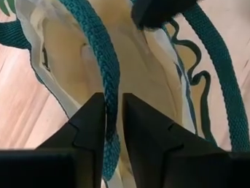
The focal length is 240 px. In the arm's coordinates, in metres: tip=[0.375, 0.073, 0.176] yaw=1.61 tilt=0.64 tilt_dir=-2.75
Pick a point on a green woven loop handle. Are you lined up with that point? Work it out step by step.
Green woven loop handle: pixel (109, 93)
Where the gripper would land if it went straight down: (114, 105)
Gap right in the picture ≈ 0.000 m
Gap up in the picture ≈ 0.004 m
Picture right, in the arm's axes = (cos(yaw), sin(yaw)) = (cos(1.61), sin(1.61)) = (-0.039, 0.999)
Picture up, in the arm's axes = (-sin(yaw), cos(yaw)) = (-0.999, -0.039)
Move = gap right × picture right + gap up × picture up = 0.000 × (-0.039, 0.999) + 0.004 × (-0.999, -0.039) = (-0.004, 0.000) m
Goal = tip + move = (0.375, 0.073) + (-0.004, 0.000) = (0.371, 0.073) m
Distance to move = √((-0.004)² + 0.000²) = 0.004 m
Lined up (within 0.02 m)? 0.004 < 0.02, so yes
